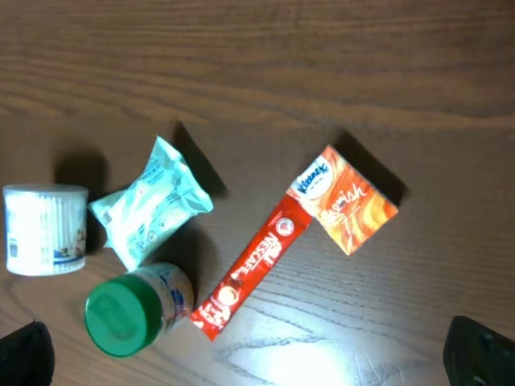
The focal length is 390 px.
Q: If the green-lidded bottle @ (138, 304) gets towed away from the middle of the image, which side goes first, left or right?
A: left
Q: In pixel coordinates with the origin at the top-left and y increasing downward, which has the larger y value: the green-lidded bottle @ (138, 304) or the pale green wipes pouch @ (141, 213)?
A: the green-lidded bottle
